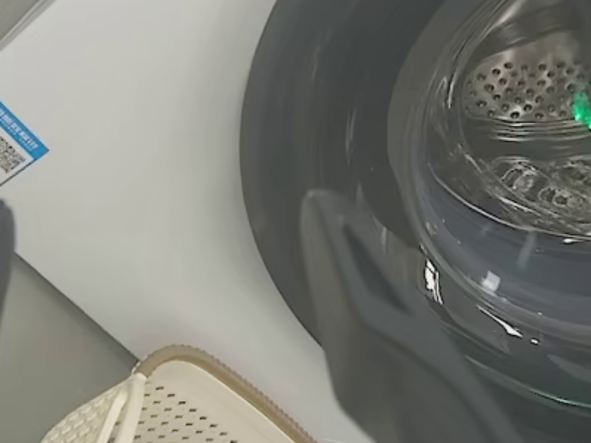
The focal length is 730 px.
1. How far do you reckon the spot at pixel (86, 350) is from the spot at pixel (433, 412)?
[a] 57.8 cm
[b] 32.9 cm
[a] 57.8 cm
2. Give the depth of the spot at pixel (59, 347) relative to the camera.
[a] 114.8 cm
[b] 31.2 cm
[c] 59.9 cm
[c] 59.9 cm
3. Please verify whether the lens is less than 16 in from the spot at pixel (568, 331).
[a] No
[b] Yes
[a] No
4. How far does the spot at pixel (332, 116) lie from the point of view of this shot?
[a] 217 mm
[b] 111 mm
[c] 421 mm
[c] 421 mm
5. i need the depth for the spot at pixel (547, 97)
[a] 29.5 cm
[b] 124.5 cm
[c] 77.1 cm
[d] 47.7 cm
[d] 47.7 cm
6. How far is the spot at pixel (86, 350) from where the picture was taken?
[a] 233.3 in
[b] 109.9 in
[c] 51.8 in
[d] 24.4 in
[d] 24.4 in
